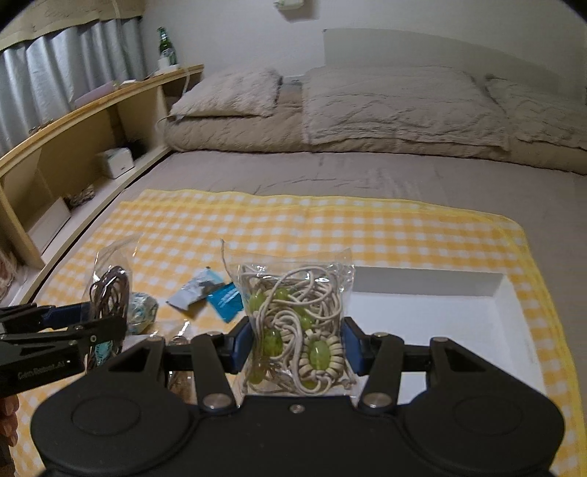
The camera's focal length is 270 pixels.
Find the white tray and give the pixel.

(440,312)

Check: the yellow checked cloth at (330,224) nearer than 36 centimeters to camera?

No

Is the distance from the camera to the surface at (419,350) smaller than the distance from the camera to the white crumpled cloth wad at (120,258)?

There isn't a white crumpled cloth wad in this view.

